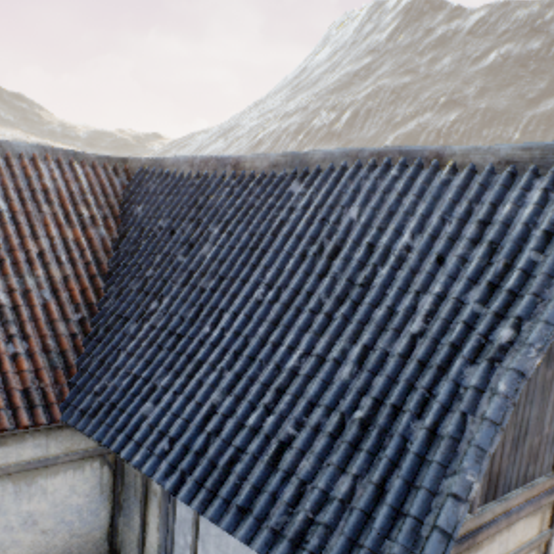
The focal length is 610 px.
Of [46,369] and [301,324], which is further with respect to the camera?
[46,369]

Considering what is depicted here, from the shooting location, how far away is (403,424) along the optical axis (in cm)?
427

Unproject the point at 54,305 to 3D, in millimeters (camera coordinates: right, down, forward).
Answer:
(-2747, 388, 7461)

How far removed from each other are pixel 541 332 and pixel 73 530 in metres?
5.64

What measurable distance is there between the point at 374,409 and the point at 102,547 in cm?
460

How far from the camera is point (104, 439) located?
5927 mm

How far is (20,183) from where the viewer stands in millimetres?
8432

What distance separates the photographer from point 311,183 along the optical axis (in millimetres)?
6959

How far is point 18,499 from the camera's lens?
251 inches

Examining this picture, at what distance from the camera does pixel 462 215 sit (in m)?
5.37

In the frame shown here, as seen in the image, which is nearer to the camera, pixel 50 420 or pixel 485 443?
pixel 485 443

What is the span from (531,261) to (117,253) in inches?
220

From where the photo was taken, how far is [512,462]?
523 cm

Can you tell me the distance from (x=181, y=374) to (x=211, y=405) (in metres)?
0.73

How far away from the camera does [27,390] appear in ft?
21.2

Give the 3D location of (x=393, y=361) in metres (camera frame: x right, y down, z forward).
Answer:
(0.89, 0.67, 4.70)

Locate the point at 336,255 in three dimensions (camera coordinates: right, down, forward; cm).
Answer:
(55, -17, 593)

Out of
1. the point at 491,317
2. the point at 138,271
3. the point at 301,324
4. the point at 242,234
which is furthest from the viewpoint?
the point at 138,271

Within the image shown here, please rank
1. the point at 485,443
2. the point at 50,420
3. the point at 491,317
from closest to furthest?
1. the point at 485,443
2. the point at 491,317
3. the point at 50,420

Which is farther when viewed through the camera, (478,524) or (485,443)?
(478,524)

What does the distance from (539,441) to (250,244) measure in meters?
3.53

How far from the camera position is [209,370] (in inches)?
228

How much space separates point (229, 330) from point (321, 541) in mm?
2575
